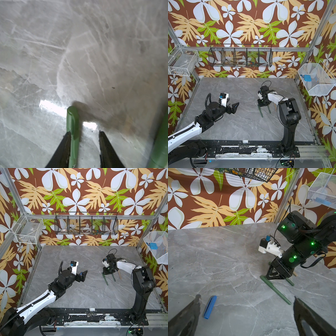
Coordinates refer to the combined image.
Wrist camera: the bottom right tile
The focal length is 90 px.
Query: How much left-right adjustment before the fingers are lined up with the green pen at (275,289)? No need to be exact. Tell me briefly.
Result: 0.12 metres to the right.
Query: How much left-right adjustment before the fingers are lined up with the blue cap at (210,307)? No need to be exact. Tell me briefly.
Result: 0.10 metres to the left.
Query: Estimate the distance between the camera and the green pen at (275,289). No need to be exact. Answer in a sentence.
Result: I'd estimate 0.37 metres.
Query: In the hand cam, gripper up or down to aim squarely at the blue cap at (210,307)? Tell me briefly.
Result: Should be down.
